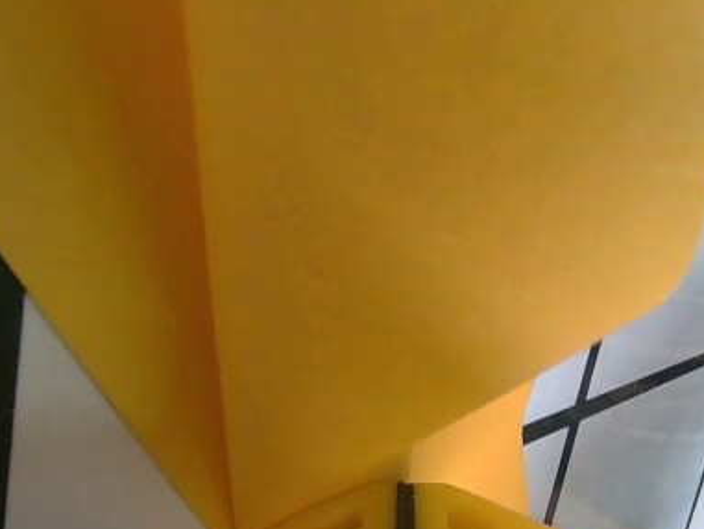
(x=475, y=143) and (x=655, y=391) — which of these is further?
(x=655, y=391)

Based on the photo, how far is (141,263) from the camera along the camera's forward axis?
0.059 meters

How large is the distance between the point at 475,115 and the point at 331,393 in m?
0.034

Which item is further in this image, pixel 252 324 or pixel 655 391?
pixel 655 391

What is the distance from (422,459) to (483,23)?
5.5 cm

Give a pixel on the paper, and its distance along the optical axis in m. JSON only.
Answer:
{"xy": [416, 135], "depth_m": 0.075}

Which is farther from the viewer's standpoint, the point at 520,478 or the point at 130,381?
the point at 520,478

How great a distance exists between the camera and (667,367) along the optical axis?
0.159 meters

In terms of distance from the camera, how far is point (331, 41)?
64 millimetres

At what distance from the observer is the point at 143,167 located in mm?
57

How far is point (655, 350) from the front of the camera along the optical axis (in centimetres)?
14.9

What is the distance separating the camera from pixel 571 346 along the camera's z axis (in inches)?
4.54

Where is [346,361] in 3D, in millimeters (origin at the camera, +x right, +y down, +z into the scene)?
(-1, 10, 78)

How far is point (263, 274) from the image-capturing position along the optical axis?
0.222 feet

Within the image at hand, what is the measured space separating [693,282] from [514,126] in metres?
0.089

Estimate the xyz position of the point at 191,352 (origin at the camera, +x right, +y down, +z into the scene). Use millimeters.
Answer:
(-14, 8, 65)

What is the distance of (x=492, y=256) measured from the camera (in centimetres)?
9.1
